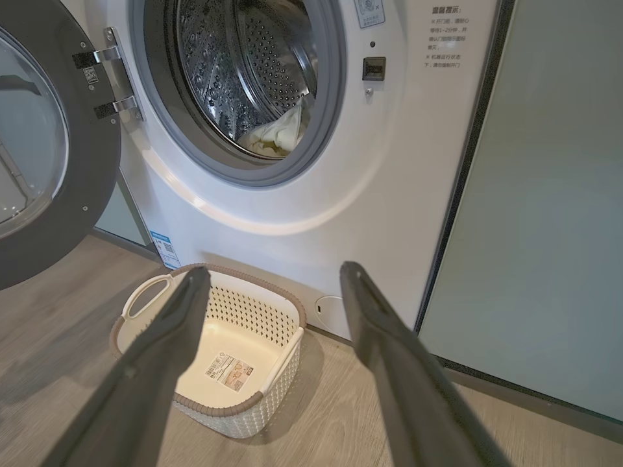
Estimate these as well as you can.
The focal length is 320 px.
farther from lens, the basket at (252, 279) or the steel drum at (252, 65) ... steel drum
farther from lens, the door at (89, 195) or the surface at (554, 144) ... door at (89, 195)
farther from lens, the surface at (257, 134) or the surface at (59, 26) ... surface at (257, 134)
farther from lens, the surface at (460, 224) or the surface at (310, 83) ... surface at (310, 83)
farther from lens, the surface at (226, 110) or the surface at (222, 209) ... surface at (226, 110)
dist the basket at (252, 279) to the surface at (222, 209) (millimeters) ... 136
